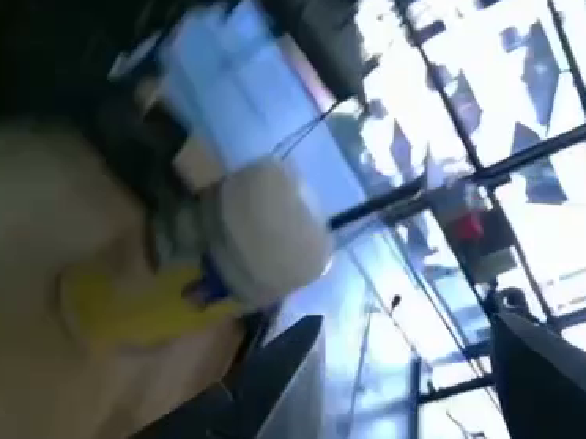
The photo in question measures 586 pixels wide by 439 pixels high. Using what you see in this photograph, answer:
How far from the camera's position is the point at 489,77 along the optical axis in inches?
125.87

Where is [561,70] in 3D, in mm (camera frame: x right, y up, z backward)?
(1697, 953, -3059)

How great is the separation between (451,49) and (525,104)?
61.4 centimetres

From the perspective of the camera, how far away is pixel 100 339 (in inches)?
17.08

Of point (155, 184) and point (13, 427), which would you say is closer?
point (13, 427)

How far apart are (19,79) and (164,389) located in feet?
0.973

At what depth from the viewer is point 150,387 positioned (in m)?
0.484

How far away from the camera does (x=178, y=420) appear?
0.209ft

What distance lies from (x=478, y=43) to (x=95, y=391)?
3.248 meters

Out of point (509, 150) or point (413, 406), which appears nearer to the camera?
point (413, 406)

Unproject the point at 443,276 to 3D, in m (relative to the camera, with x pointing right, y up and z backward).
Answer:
(1.111, -0.416, -3.637)

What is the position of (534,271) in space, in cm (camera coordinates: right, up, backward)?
(186.0, -39.7, -369.8)

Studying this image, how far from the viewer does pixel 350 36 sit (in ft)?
3.530

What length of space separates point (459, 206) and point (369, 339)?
42.71 inches

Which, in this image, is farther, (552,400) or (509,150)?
(509,150)

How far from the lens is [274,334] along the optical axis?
2.158ft

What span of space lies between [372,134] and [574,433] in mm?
3505

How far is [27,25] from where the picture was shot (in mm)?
335

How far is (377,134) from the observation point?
3.473 meters

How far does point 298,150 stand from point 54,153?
2.548 metres

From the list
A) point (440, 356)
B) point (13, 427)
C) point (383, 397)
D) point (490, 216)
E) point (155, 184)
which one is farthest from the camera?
point (440, 356)

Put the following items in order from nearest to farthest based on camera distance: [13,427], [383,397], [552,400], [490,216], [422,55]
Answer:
1. [552,400]
2. [13,427]
3. [490,216]
4. [383,397]
5. [422,55]

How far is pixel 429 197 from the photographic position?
214.9 cm
